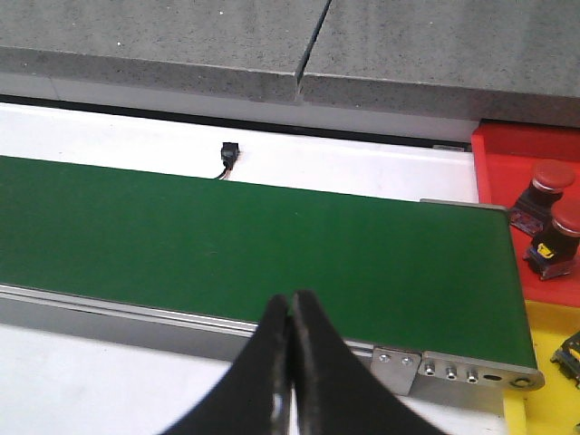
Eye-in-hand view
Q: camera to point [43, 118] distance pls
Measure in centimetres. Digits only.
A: 64.9
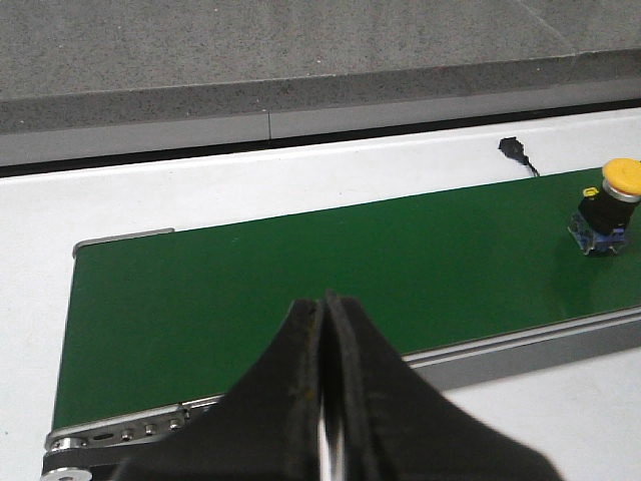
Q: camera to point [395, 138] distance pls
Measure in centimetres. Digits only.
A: 62.1
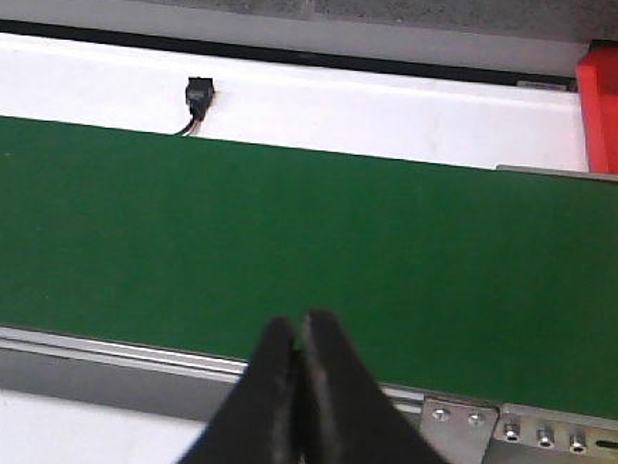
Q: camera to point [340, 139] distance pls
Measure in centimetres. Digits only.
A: 53.5
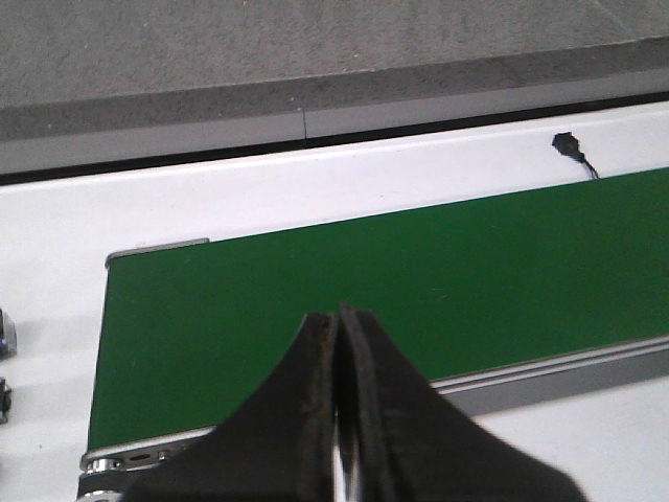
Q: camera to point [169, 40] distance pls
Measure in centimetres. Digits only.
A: 57.0
